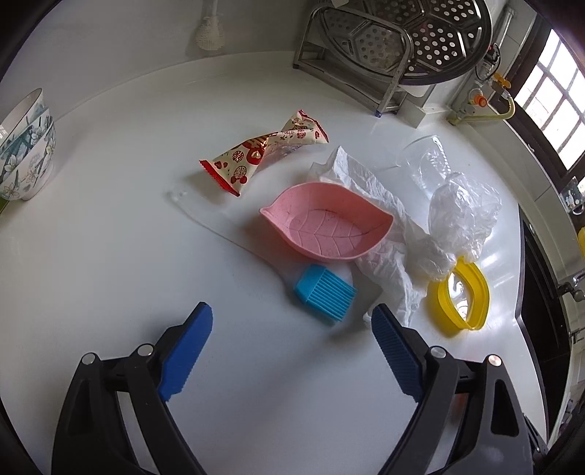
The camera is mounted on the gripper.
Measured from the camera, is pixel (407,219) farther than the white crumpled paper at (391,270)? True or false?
True

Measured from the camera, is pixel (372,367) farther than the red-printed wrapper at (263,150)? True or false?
False

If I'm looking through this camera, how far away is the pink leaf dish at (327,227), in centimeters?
17.2 centimeters

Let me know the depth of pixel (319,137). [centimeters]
19.5 centimeters

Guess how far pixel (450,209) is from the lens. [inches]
5.7 inches

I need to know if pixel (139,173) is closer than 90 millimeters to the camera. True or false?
False

